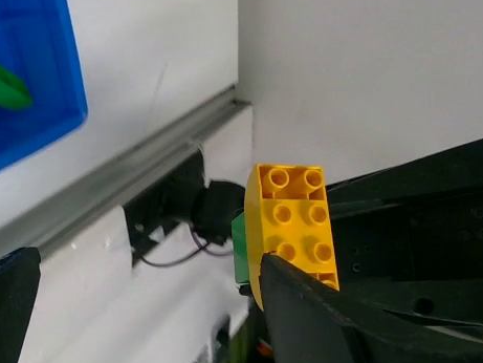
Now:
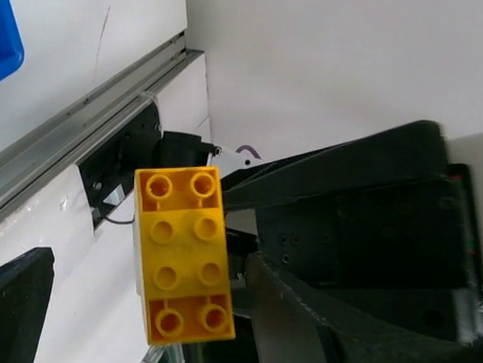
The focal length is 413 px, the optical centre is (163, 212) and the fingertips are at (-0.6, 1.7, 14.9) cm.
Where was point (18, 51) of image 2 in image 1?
[83, 111]
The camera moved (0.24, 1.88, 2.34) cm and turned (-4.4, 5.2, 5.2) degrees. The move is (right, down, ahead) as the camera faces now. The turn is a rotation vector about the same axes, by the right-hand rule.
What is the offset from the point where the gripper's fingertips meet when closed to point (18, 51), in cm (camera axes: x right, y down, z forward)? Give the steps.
Match in image 1: (83, 111)
Lens distortion: small
Corrected for the turn = (83, 111) rotated by (4.4, -5.2, -5.2) degrees = (30, 84)
Shift in y = 84 - 51 = 33 px
Pixels from centre = 84 - 212 = -128 px
Depth = (focal length · move down - pixels from centre · move ahead) / shift = (413 · 1.88 - (-128) · 2.34) / 33 = (776.44 - (-299.52)) / 33 = 1075.96 / 33 = 32.6 cm
Right of the camera = (x - centre x) · depth / focal length = (18 - 163) · 32.6 / 413 = -11.4 cm
Down from the camera = (y - centre y) · depth / focal length = (51 - 212) · 32.6 / 413 = -12.7 cm
From the fingertips = (right, down, depth) - fingertips = (-11.4, -12.7, 32.6) - (-0.6, 1.7, 14.9) = (-10.8, -14.4, 17.7) cm
If I closed now, would that point be between the fingertips? no
